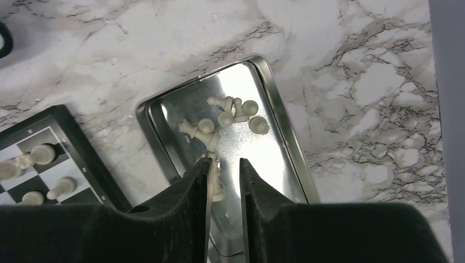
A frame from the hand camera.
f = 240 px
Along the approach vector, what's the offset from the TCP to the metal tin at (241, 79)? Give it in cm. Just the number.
11.1
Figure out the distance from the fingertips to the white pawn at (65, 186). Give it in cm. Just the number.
16.2
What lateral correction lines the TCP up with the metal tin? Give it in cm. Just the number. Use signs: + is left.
-1.3
